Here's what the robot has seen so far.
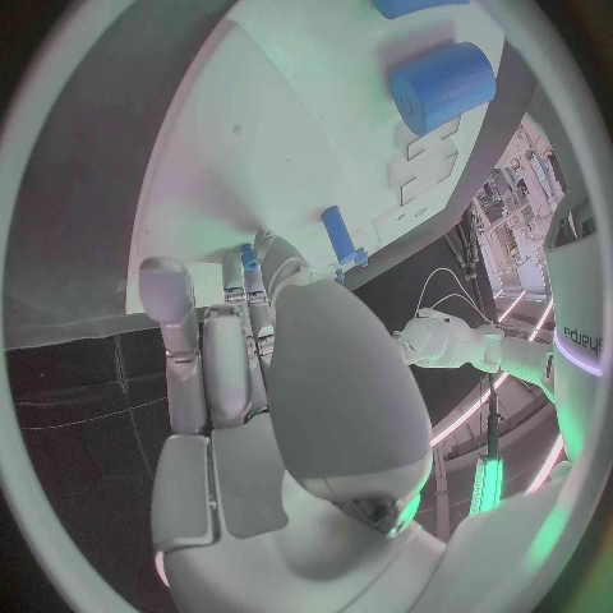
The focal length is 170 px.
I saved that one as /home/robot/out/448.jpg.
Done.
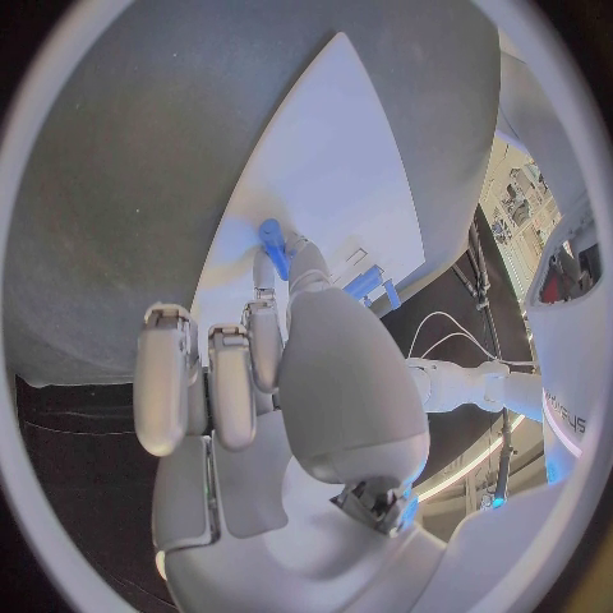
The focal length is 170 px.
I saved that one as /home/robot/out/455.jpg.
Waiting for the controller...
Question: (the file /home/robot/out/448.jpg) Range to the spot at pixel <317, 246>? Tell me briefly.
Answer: Around 20.6 cm.

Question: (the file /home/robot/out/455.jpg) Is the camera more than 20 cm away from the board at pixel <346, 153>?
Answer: Nope.

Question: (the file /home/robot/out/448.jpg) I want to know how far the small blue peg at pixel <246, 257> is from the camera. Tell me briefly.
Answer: Around 13.0 cm.

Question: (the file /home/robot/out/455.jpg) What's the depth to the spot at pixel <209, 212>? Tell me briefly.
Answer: About 8.8 cm from the camera.

